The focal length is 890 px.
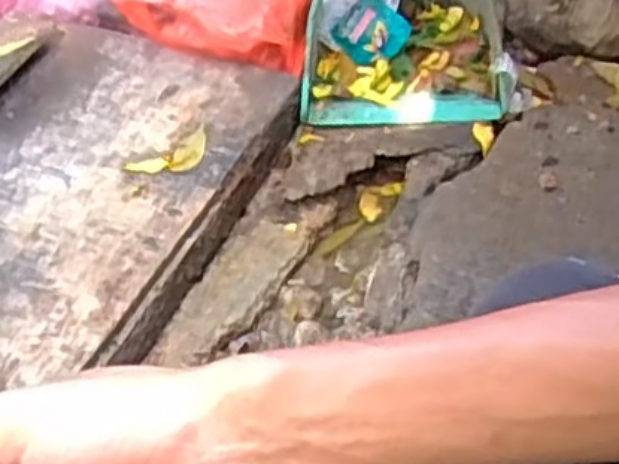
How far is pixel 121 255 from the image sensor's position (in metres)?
1.01

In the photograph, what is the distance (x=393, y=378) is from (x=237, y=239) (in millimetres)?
771

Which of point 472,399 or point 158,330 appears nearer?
point 472,399

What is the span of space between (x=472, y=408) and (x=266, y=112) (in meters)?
0.86

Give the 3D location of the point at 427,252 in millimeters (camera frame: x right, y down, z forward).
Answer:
(136, 24, 1021)

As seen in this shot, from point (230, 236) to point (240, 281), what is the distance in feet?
0.21

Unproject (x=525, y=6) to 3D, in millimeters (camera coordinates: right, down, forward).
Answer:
(338, -354, 1351)

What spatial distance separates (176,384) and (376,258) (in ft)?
2.50

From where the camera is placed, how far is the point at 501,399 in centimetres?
34.7

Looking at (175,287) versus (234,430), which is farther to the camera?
(175,287)

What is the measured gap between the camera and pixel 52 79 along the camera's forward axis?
1.23 meters

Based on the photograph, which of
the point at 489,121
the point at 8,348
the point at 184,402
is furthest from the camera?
the point at 489,121

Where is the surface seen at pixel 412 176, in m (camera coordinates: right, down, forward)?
(0.132, -0.071, 1.132)

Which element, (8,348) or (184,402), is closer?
(184,402)

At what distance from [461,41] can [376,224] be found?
0.32 meters

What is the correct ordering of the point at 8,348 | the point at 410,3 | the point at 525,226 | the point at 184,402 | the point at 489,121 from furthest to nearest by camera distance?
the point at 410,3, the point at 489,121, the point at 525,226, the point at 8,348, the point at 184,402

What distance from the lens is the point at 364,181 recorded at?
3.932ft

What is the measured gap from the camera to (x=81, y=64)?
1251 mm

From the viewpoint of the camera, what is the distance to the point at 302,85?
1.22 m

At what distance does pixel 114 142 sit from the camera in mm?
1151

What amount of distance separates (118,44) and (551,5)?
629mm

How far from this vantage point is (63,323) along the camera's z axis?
3.136 feet

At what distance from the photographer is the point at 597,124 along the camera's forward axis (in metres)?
1.17
